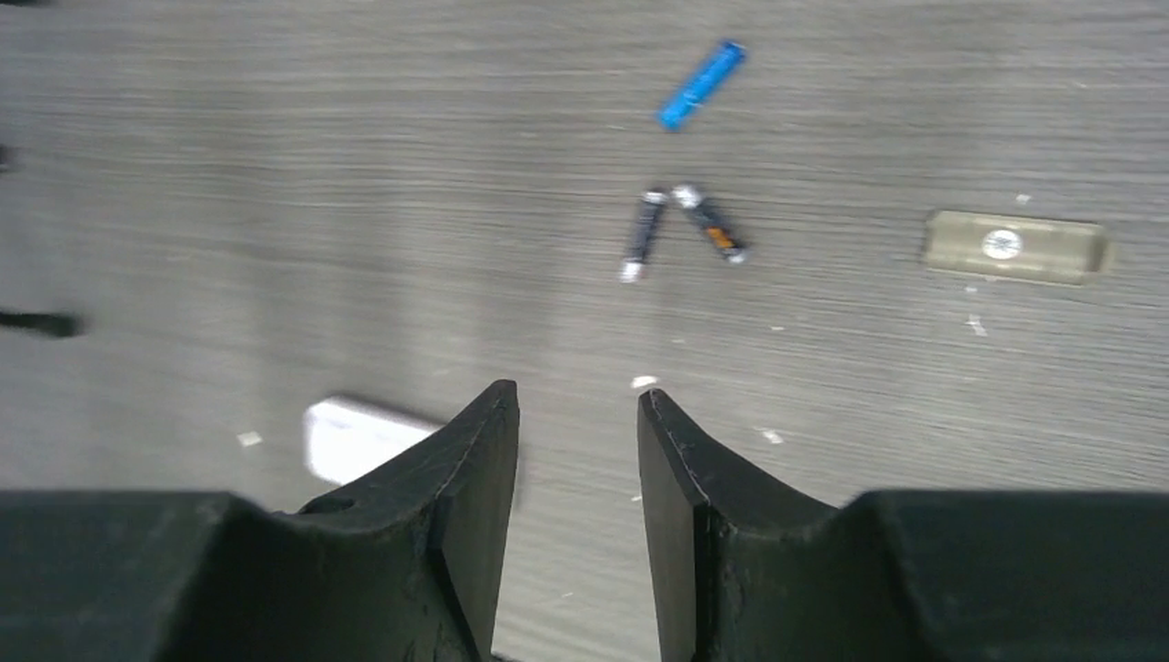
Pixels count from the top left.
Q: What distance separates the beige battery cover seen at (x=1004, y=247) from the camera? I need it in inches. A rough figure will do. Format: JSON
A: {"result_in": 9}
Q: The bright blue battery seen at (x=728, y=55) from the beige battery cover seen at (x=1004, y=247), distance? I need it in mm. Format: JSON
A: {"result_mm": 132}
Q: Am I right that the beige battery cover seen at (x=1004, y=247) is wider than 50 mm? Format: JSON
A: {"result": false}
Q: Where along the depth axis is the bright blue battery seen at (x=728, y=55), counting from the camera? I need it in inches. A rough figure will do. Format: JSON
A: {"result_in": 10}
